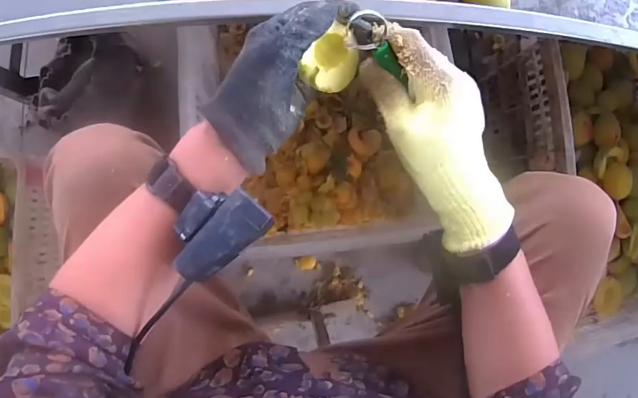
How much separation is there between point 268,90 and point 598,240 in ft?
1.072

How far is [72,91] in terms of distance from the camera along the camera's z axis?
0.647 metres

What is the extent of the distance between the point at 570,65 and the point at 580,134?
5.07 inches

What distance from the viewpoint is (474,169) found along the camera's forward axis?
0.325 metres

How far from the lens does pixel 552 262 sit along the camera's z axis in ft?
1.189

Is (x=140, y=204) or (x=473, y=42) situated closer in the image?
(x=140, y=204)

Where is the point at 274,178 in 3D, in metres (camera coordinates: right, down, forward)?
(-0.070, -0.032, 0.703)

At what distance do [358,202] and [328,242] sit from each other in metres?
0.151

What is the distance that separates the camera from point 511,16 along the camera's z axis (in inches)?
15.35

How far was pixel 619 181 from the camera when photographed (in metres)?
0.654

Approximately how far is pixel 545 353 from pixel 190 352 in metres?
0.323

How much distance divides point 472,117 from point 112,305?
1.009ft

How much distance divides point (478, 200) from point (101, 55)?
25.18 inches

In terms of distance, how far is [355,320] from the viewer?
83.5 centimetres

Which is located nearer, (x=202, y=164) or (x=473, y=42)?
(x=202, y=164)

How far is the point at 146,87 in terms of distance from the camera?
74.4cm

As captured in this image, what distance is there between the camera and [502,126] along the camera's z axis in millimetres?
786

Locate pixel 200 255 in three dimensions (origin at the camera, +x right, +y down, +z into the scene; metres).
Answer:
(-0.076, 0.037, 0.280)

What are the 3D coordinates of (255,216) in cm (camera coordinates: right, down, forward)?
(-4.1, 1.2, 28.5)

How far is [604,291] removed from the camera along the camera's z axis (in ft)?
2.212
